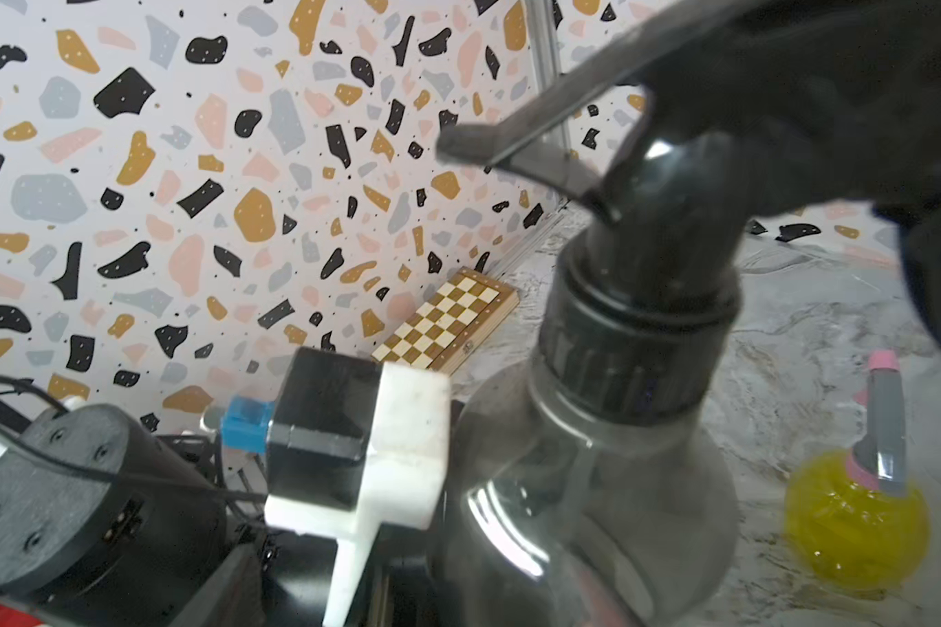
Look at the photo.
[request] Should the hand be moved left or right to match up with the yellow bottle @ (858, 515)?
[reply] right
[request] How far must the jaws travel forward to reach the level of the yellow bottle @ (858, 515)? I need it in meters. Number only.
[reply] 0.186
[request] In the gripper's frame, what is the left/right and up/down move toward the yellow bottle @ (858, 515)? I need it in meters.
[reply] right 0.339 / down 0.200
